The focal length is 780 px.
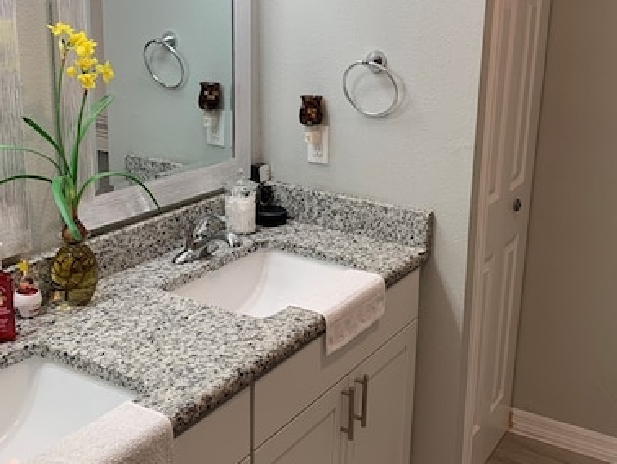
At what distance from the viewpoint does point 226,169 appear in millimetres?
2207

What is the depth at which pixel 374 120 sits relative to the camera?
2065mm

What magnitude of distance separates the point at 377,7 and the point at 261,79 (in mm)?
425

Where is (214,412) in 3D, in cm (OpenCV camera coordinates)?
(-16, 31, 140)

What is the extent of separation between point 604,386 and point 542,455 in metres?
0.33

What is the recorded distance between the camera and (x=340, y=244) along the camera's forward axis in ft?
6.82

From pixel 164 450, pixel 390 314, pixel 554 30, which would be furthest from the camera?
pixel 554 30

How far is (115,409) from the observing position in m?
1.33

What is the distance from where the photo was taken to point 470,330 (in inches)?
83.5

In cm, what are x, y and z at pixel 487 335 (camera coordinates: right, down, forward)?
(56, 32, 248)

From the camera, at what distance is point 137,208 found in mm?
1951

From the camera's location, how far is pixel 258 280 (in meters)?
2.09

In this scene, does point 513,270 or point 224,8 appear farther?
point 513,270

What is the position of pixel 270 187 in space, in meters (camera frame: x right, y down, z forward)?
(-0.11, -0.13, 2.26)

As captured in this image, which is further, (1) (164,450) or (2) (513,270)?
(2) (513,270)

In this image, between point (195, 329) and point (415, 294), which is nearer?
point (195, 329)

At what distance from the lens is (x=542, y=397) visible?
9.24 feet

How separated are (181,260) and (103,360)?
0.51 m

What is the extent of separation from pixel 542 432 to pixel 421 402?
824 mm

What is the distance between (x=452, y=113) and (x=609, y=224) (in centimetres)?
88

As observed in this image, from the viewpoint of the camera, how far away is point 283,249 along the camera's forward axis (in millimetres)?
2088

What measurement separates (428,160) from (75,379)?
1.02 metres

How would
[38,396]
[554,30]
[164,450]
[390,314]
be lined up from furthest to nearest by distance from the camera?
1. [554,30]
2. [390,314]
3. [38,396]
4. [164,450]
